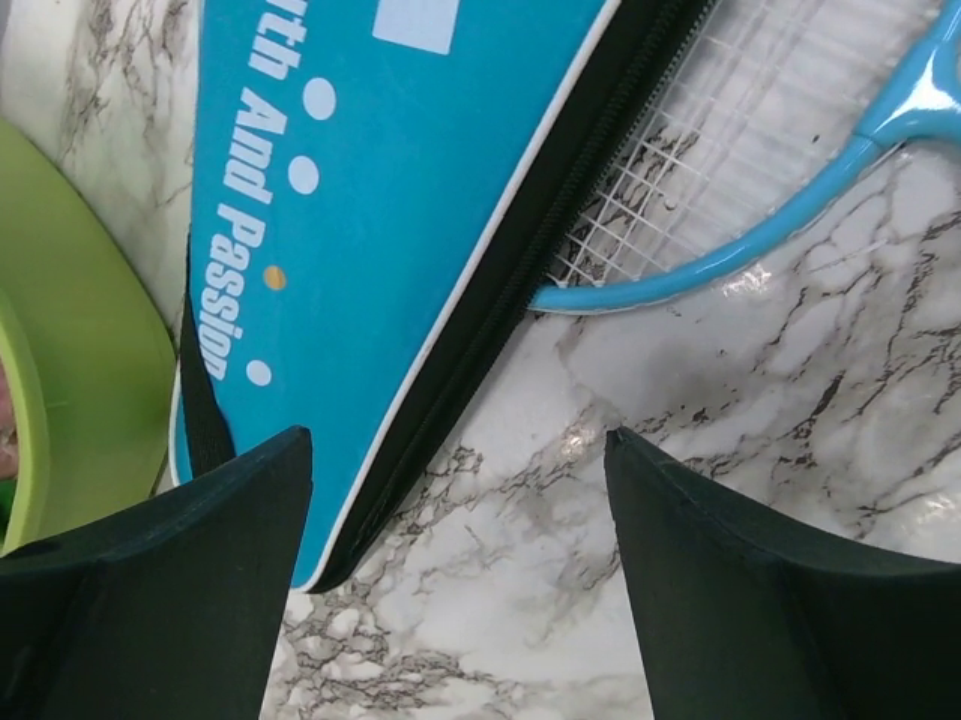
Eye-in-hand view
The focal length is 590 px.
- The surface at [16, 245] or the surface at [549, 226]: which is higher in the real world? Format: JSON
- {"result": "surface at [16, 245]"}
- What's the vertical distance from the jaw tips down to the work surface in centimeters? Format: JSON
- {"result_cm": 5.1}
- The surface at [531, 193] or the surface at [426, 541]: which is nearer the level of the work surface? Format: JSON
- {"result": "surface at [426, 541]"}
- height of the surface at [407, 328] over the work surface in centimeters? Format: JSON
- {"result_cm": 2.8}
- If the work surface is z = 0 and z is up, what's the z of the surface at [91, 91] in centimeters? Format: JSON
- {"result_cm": 0.0}
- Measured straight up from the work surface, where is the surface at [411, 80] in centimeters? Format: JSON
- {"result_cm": 2.9}
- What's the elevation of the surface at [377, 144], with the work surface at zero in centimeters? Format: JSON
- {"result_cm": 2.9}
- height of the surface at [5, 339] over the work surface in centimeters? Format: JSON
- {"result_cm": 8.0}
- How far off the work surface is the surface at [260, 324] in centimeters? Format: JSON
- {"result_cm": 2.8}
